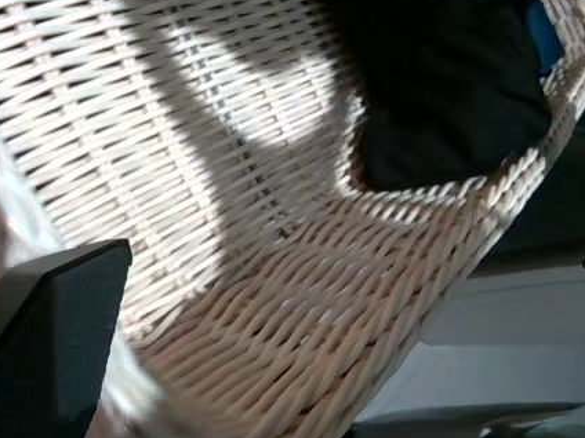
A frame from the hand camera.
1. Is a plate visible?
No
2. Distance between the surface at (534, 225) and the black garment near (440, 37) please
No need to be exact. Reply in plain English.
It comes to 33 cm.
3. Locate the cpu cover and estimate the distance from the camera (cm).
I can't spot any cpu cover.
